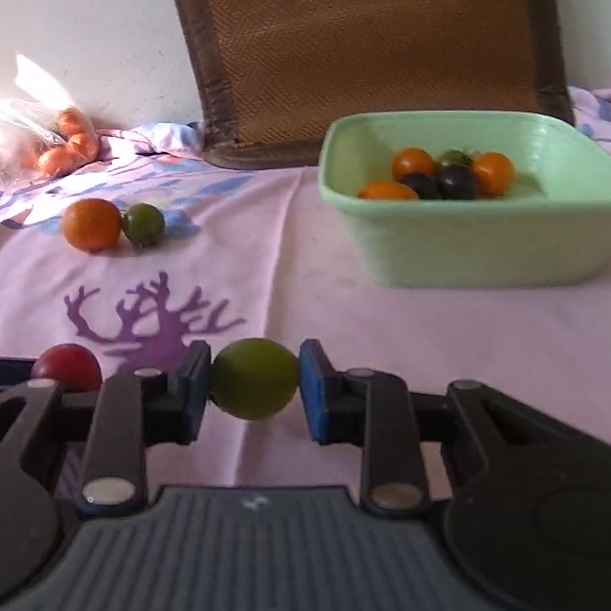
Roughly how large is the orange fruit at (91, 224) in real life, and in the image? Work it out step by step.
True span ≈ 3.4 cm
Edge pixels: (91, 198), (91, 251)
Apparent span = 251 - 198 = 53 px
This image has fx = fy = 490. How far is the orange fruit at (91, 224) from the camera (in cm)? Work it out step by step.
Distance from the camera = focal length * true span / apparent span = 490 * 3.4 / 53 = 31.4 cm
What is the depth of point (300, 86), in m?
0.478
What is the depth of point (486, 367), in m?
0.178
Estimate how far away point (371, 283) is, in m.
0.243
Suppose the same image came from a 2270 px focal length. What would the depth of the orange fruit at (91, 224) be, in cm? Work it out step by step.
Distance from the camera = focal length * true span / apparent span = 2270 * 3.4 / 53 = 145.6 cm
